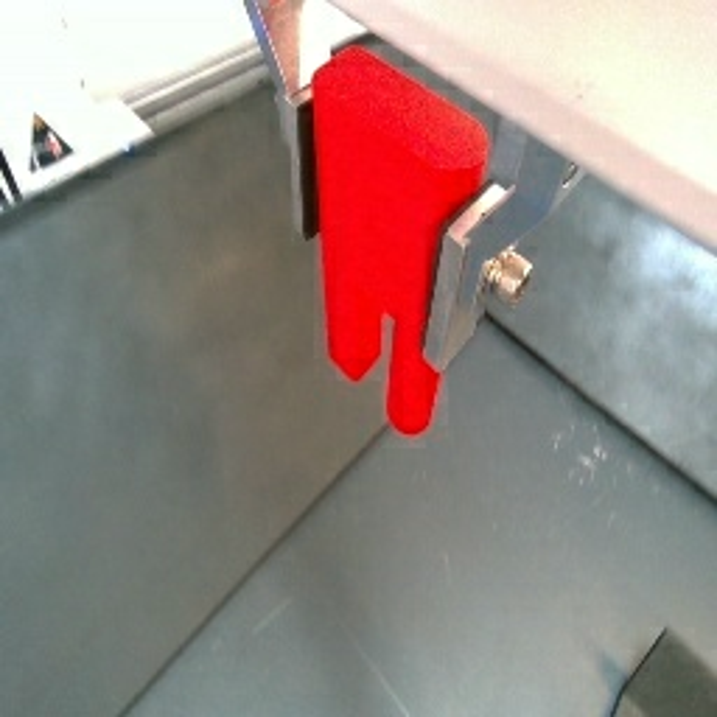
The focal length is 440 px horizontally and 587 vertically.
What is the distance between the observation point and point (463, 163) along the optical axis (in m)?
0.105

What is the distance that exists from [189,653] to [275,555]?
71 mm

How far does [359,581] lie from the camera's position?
307 mm

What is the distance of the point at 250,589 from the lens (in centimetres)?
30.2

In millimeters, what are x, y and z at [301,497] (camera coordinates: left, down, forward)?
(36, 74, 321)

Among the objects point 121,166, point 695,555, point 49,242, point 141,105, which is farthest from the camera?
point 141,105

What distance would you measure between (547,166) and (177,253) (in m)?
0.237

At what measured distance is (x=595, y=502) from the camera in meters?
0.339

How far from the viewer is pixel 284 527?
0.314 m

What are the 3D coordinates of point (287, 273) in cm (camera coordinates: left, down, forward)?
(4.5, -4.7, 31.5)

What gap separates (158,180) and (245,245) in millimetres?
60

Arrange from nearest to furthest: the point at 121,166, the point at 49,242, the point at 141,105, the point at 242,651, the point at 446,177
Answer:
the point at 446,177 → the point at 49,242 → the point at 121,166 → the point at 242,651 → the point at 141,105

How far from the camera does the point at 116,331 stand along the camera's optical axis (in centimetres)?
25.6

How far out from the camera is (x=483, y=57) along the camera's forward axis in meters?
0.076

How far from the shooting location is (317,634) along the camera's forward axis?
28.9 centimetres

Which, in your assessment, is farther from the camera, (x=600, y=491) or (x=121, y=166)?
(x=600, y=491)

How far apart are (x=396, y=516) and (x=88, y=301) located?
9.13 inches

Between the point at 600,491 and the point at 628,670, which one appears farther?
the point at 600,491

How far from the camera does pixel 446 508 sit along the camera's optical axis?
0.335 meters

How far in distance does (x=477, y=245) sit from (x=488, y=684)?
0.251 m

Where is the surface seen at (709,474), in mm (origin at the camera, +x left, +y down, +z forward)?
(-277, 65, 334)

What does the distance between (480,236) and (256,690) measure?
25.9 cm

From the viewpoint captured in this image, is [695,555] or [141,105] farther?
[141,105]
